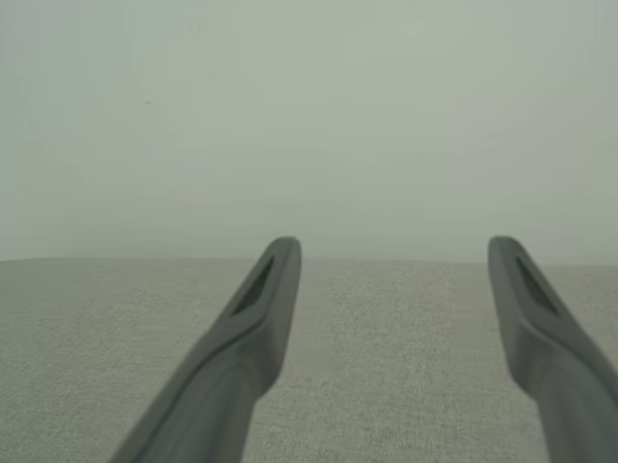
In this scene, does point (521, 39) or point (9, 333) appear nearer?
point (9, 333)

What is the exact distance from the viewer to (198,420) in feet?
0.238

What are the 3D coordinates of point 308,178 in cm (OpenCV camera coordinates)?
(0.0, -7.7, 69.7)

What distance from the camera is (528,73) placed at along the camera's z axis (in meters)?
0.533

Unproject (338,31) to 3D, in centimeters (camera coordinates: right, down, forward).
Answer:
(3.7, -25.4, 59.8)

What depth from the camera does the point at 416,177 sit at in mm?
637

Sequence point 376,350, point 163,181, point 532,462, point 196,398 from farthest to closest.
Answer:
point 163,181 > point 376,350 > point 532,462 > point 196,398

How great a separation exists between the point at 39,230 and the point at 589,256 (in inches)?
36.25

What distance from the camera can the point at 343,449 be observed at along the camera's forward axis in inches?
10.65

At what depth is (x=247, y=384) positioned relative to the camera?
0.083 metres

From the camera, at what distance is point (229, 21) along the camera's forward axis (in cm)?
64.5

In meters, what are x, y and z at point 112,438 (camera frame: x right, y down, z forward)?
(-0.121, 0.129, 0.318)

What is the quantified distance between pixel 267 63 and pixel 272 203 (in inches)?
7.94

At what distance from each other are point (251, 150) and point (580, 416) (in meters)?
0.676

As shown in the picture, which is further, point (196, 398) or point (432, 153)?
point (432, 153)

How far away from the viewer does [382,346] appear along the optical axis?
0.347m

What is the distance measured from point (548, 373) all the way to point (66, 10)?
83.0cm

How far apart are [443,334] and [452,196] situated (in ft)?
1.060

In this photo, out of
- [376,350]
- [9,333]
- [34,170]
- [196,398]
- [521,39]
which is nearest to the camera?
[196,398]

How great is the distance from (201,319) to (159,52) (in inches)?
17.33

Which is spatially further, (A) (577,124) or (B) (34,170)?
(B) (34,170)

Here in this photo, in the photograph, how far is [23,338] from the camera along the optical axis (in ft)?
1.496

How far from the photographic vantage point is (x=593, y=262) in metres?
0.592
